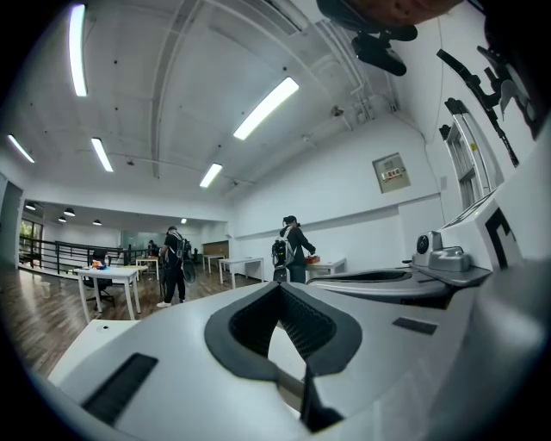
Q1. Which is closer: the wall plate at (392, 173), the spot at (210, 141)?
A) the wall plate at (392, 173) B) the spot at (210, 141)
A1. A

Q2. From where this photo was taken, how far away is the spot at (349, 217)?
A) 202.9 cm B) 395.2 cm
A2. A

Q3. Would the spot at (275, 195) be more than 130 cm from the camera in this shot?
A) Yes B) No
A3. A

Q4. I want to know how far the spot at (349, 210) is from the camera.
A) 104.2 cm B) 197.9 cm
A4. B

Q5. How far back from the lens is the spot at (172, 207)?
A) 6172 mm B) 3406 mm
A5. B

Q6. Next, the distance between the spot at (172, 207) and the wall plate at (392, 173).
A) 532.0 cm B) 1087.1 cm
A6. A

